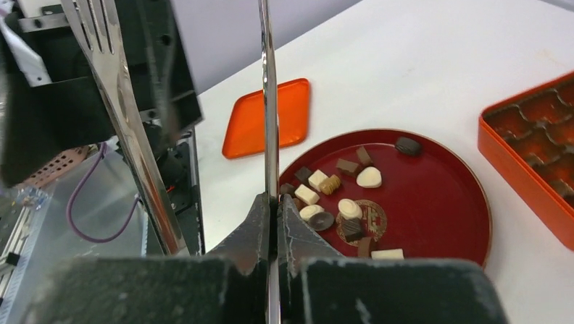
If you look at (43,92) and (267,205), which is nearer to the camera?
(267,205)

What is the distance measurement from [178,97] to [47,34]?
10.5 centimetres

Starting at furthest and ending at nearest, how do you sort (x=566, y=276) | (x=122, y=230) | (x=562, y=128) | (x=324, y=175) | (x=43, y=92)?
1. (x=122, y=230)
2. (x=324, y=175)
3. (x=562, y=128)
4. (x=566, y=276)
5. (x=43, y=92)

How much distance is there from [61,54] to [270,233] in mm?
234

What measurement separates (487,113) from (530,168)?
0.306 feet

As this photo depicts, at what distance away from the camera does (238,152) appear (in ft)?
2.07

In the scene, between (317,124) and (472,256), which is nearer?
(472,256)

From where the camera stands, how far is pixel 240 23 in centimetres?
79.4

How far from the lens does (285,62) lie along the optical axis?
77.0 cm

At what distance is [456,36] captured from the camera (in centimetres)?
58.1

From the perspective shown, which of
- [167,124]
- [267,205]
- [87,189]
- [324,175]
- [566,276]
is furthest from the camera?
[87,189]

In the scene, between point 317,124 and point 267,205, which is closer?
point 267,205

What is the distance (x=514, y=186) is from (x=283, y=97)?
1.455 ft

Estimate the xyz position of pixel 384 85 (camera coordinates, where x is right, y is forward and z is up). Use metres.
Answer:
(0.178, 0.579, 0.140)

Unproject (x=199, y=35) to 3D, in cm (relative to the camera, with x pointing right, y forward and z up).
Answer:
(-22.2, 78.7, 32.2)

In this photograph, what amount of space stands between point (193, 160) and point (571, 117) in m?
0.61

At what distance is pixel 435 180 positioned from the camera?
1.394ft

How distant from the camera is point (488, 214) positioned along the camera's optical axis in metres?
0.35

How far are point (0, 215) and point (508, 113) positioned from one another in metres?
1.81

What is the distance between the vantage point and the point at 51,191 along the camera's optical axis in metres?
0.87

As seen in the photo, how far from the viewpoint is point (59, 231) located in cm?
73.3

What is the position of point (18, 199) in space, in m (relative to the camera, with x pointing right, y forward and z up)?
(-0.741, 0.835, -0.105)

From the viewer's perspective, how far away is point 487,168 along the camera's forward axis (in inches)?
16.17
